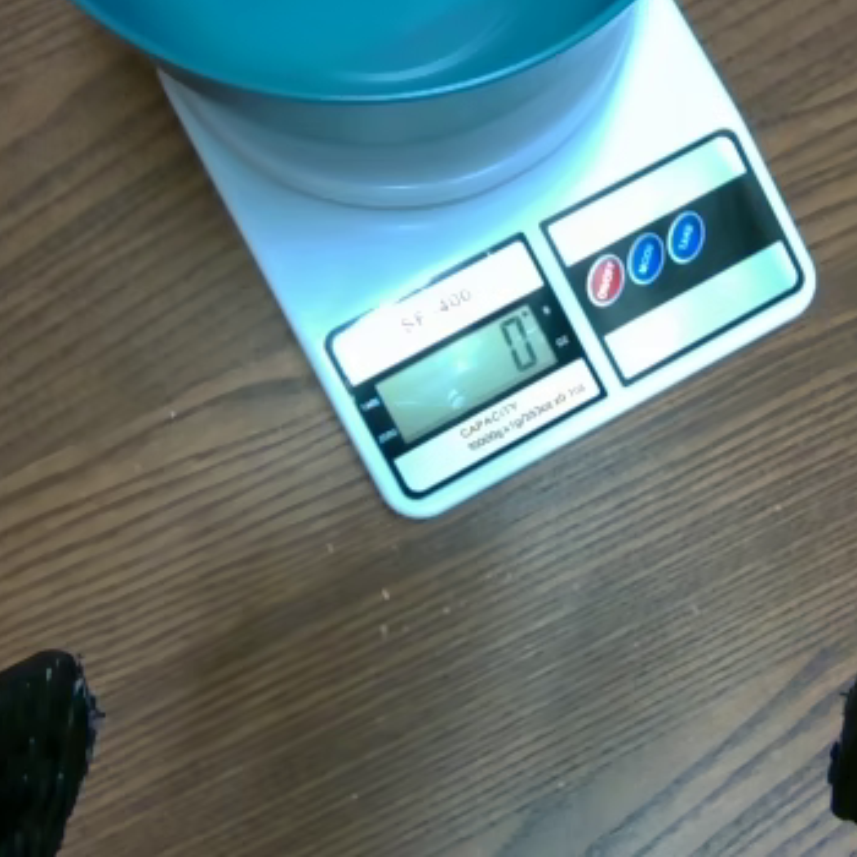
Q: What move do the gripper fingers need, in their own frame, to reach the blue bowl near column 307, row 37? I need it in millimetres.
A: 46 millimetres to the left; 70 millimetres up; 167 millimetres forward
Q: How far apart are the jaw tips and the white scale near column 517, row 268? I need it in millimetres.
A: 162 millimetres
